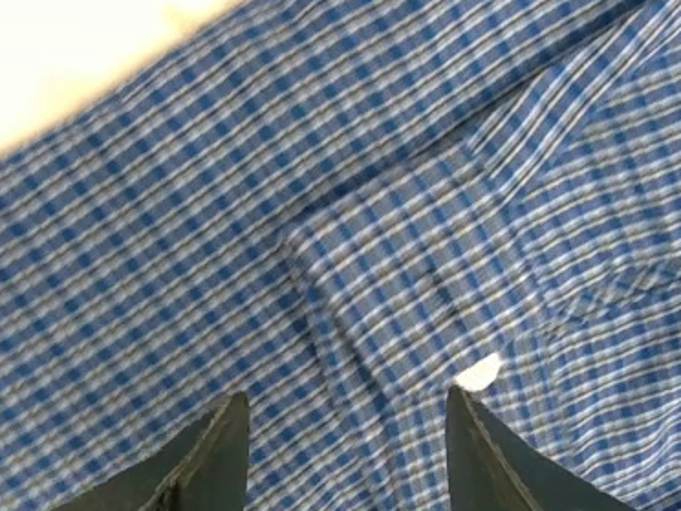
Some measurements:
Measured from the camera, the closer of the spot at column 220, row 41 and the spot at column 231, row 409 is the spot at column 231, row 409.
From where the picture was taken, the spot at column 573, row 493 is about 9 cm away.
The spot at column 290, row 301 is at a depth of 19 cm.
The z-distance from the camera to the spot at column 374, row 343 is 19 cm.
Relative to the camera, the spot at column 156, row 79 sits at a depth of 18 cm.
A string stretched from the spot at column 231, row 409 to the spot at column 374, row 343 would measure 7 cm.
The estimated distance from the spot at column 156, row 79 to the spot at column 573, row 493 is 14 cm.
